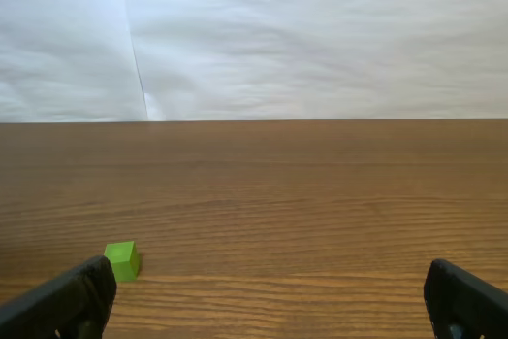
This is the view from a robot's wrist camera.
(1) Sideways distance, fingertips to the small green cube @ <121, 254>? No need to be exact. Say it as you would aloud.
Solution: One hundred fifty millimetres left
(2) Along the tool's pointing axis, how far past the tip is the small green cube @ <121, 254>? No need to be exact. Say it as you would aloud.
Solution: One hundred thirty-two millimetres
